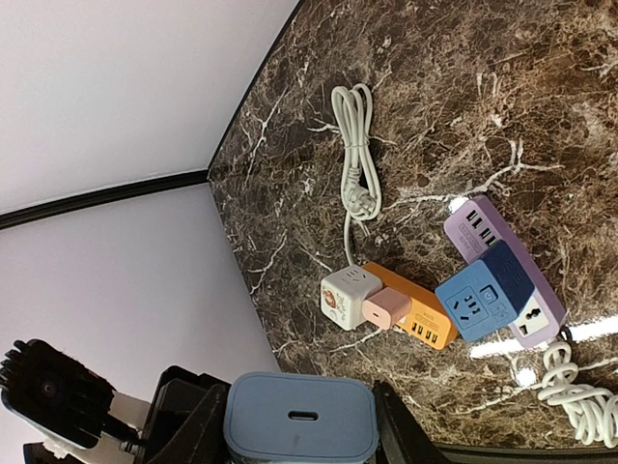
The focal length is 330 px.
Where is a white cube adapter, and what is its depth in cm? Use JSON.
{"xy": [351, 296], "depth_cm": 37.2}
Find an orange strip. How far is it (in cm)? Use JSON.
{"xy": [420, 317], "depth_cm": 36.6}
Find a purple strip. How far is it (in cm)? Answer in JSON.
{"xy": [484, 226], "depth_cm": 27.9}
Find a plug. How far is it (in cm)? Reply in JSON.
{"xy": [301, 414], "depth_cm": 8.1}
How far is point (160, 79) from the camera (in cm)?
51.9
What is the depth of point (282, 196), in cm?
60.7
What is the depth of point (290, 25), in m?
0.468
